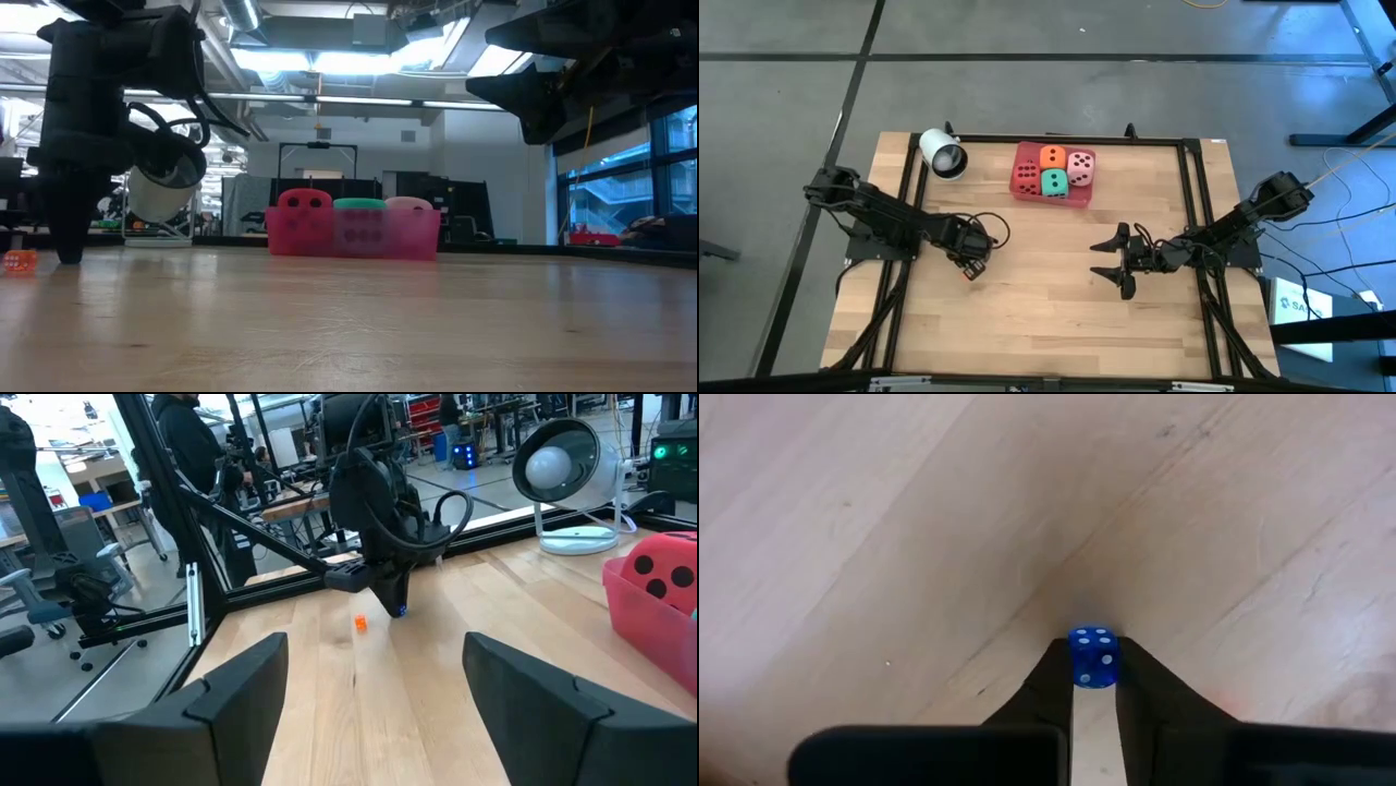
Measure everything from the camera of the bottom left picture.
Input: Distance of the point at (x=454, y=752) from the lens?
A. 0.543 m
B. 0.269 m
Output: B
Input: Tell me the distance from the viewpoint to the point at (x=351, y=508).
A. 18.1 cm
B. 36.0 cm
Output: B
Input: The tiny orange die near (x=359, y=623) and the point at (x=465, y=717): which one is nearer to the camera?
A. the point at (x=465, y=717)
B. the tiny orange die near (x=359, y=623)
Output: A
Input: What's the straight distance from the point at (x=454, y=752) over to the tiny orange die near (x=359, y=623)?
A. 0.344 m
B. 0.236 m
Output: B
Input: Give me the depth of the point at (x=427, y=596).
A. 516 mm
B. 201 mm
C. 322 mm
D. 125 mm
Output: A
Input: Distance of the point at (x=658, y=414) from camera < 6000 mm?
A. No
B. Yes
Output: B
